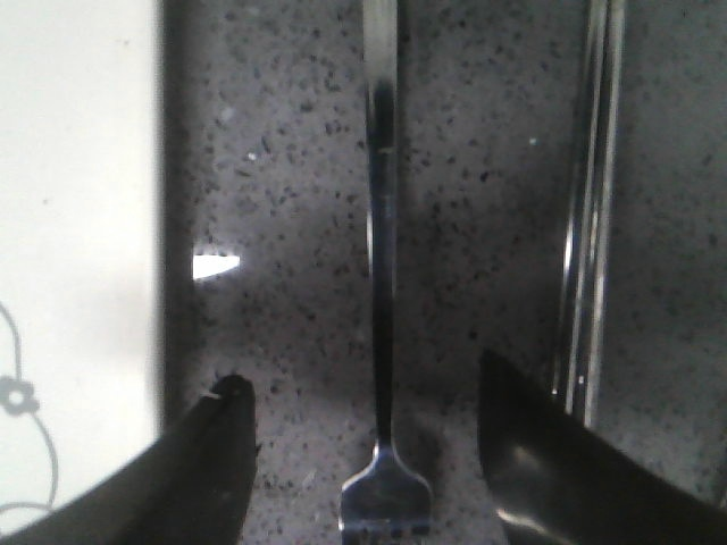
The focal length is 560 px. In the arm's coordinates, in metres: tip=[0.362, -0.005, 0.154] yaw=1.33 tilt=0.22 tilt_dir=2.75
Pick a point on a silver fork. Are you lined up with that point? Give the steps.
Silver fork: at (383, 285)
Spot straight below the gripper: (368, 362)
Error right in the image ≈ 0.005 m
Error up in the image ≈ 0.021 m
Image right, in the arm's axes = (cos(yaw), sin(yaw)) = (cos(1.33), sin(1.33)) = (0.238, 0.971)
Image up, in the arm's axes = (-sin(yaw), cos(yaw)) = (-0.971, 0.238)
Move = error right × image right + error up × image up = 0.005 × (0.238, 0.971) + 0.021 × (-0.971, 0.238) = (-0.019, 0.010) m
New position = tip + move = (0.362, -0.005) + (-0.019, 0.010) = (0.343, 0.005) m
Length of the move = √((-0.019)² + 0.010²) = 0.021 m
Lined up (within 0.02 m)? 0.021 ≥ 0.02, so no
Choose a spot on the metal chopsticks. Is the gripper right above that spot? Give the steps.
Metal chopsticks: at (591, 204)
Spot straight below the gripper: (368, 362)
Error right in the image ≈ 0.059 m
Error up in the image ≈ 0.040 m
Image right, in the arm's axes = (cos(yaw), sin(yaw)) = (cos(1.33), sin(1.33)) = (0.238, 0.971)
Image up, in the arm's axes = (-sin(yaw), cos(yaw)) = (-0.971, 0.238)
Move = error right × image right + error up × image up = 0.059 × (0.238, 0.971) + 0.040 × (-0.971, 0.238) = (-0.025, 0.067) m
New position = tip + move = (0.362, -0.005) + (-0.025, 0.067) = (0.337, 0.062) m
Length of the move = √((-0.025)² + 0.067²) = 0.072 m
Lined up (within 0.02 m)? 0.072 ≥ 0.02, so no
